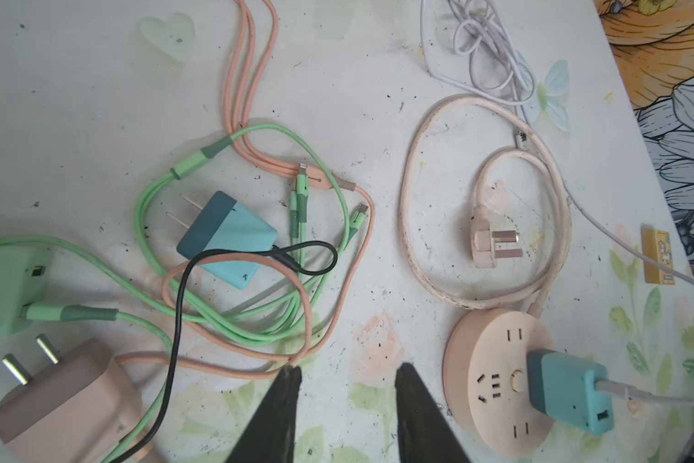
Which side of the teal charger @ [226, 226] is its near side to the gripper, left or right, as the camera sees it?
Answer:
right
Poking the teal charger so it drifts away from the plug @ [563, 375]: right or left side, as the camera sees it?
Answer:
right
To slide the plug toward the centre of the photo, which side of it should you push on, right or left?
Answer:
right
